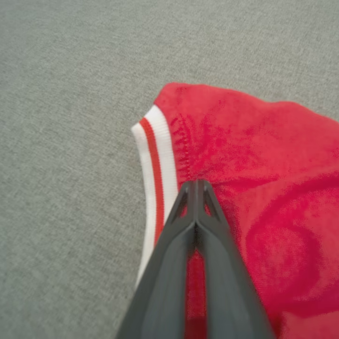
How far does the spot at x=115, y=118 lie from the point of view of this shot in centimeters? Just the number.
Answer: 13.5
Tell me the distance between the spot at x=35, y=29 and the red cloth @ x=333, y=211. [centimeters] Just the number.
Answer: 24.9
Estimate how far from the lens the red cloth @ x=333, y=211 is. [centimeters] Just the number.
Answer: 9.3
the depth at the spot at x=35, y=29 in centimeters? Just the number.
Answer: 19.6
